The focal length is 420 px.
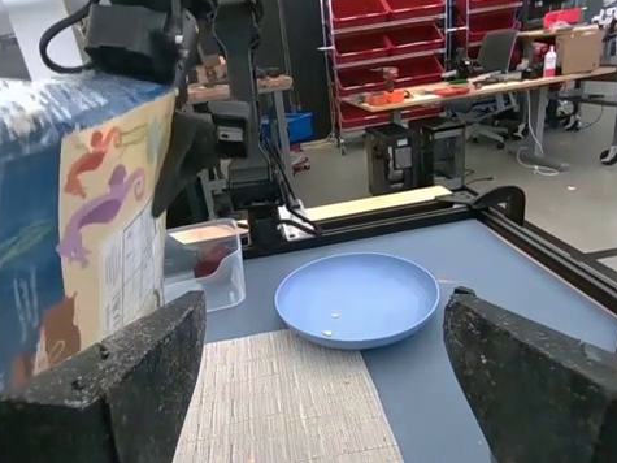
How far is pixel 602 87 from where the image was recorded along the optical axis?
351.7 centimetres

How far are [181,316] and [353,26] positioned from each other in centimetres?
404.4

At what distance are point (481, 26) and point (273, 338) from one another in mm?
4220

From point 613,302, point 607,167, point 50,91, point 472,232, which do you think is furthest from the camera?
point 607,167

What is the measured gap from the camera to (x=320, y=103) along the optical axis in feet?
13.132

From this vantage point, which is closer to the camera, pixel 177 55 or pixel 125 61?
pixel 125 61

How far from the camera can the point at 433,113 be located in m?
3.519

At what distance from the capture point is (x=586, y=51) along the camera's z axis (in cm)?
294.4

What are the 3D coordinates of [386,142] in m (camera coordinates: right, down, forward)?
(0.534, -0.618, 2.950)

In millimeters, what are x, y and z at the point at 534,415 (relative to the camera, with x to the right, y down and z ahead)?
(39, 32, 75)

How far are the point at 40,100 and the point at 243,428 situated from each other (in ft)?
1.062

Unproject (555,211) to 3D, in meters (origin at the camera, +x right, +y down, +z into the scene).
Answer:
(1.513, -0.123, 2.662)

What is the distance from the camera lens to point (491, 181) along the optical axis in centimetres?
325.2

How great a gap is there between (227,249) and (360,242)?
22.0 centimetres

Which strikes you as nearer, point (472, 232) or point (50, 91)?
point (50, 91)

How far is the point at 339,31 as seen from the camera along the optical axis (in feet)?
12.049

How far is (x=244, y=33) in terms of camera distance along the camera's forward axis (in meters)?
0.588

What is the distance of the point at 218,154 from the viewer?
13.90 inches

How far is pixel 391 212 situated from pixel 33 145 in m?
0.655

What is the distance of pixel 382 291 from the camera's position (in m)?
0.561

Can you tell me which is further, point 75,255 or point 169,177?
point 169,177

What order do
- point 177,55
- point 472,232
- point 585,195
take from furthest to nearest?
point 585,195
point 472,232
point 177,55

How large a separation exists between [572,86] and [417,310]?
3989 millimetres
